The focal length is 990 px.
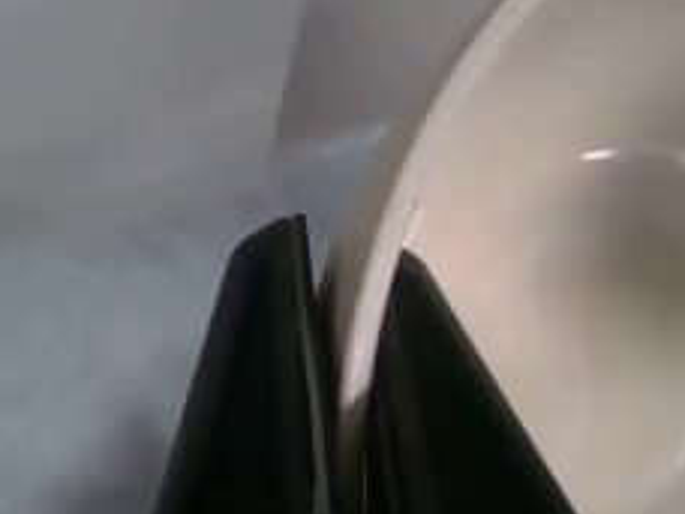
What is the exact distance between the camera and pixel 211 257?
0.743 meters

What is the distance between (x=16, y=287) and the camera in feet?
2.317

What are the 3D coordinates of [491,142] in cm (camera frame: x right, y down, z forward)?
(2.1, -1.6, 14.5)

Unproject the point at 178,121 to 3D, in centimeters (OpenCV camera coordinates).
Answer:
(-8.4, -6.8, 49.6)

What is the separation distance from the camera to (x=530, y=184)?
154 millimetres

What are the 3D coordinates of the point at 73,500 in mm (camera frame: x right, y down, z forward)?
(-201, 181, 707)

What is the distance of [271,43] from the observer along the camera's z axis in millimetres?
428

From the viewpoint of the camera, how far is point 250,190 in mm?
752

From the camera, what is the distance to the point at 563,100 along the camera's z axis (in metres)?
0.149

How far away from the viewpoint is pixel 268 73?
1.535 ft

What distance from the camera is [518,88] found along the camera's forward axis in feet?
0.464

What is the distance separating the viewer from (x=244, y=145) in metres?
0.586

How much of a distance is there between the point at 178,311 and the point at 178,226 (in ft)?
0.209
